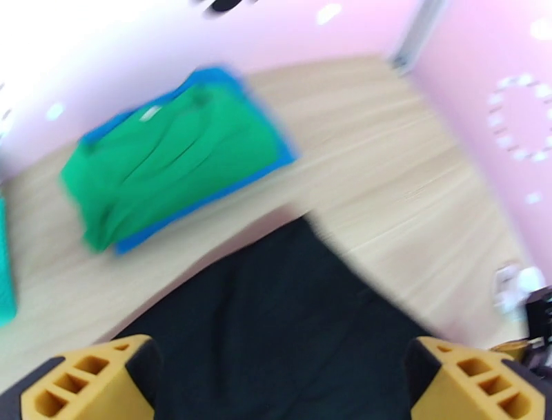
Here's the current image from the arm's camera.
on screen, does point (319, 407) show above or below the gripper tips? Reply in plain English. Point (319, 407) appears below the gripper tips in the shot.
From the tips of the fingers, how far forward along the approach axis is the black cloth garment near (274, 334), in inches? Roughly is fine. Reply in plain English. To be level with the black cloth garment near (274, 334), the gripper must still advance 5in.
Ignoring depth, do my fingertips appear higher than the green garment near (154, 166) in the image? No.
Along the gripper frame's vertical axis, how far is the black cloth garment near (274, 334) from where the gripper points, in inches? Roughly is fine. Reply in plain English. The gripper's vertical error to the black cloth garment near (274, 334), expressed in its own frame, is 6in down.
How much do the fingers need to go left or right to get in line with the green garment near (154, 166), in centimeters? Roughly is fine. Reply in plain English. The left/right gap between the gripper fingers and the green garment near (154, 166) measures 13cm left.
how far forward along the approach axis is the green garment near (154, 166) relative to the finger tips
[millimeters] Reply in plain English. The fingertips would come level with the green garment near (154, 166) after a forward move of 217mm.
